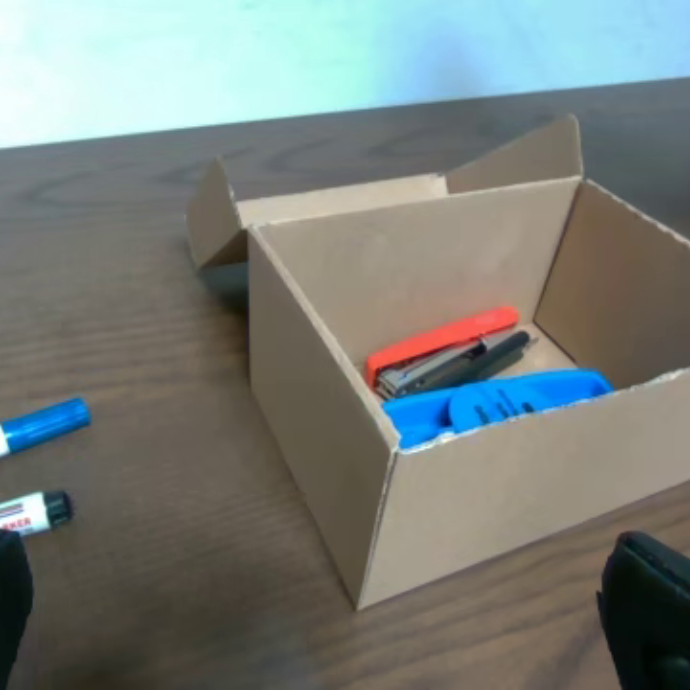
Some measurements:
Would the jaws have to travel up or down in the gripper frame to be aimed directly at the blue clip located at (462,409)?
down
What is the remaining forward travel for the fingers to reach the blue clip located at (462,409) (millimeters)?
177
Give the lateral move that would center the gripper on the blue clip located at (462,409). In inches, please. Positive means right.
2.8
